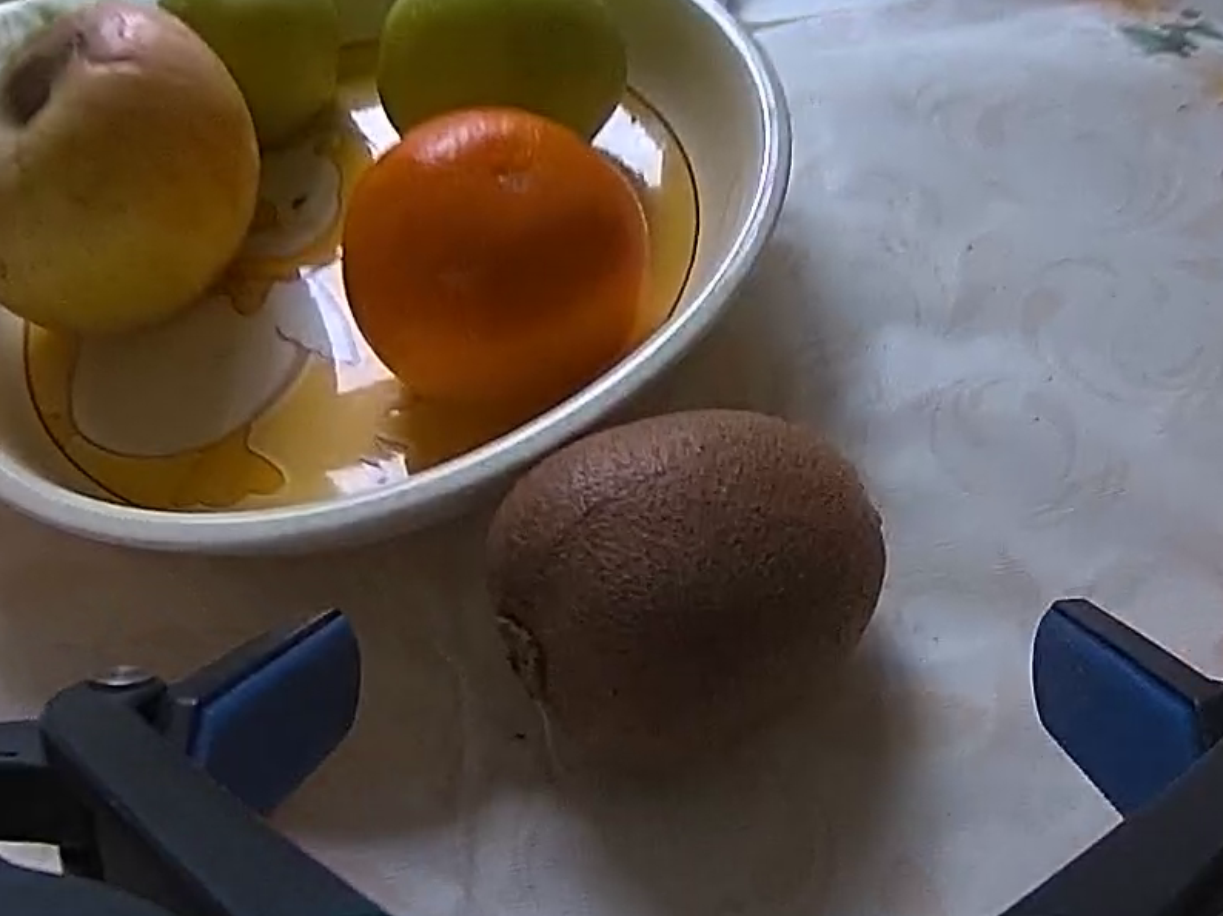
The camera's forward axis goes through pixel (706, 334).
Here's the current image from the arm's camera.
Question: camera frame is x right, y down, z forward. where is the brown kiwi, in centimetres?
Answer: [-0.2, 2.9, 15.6]

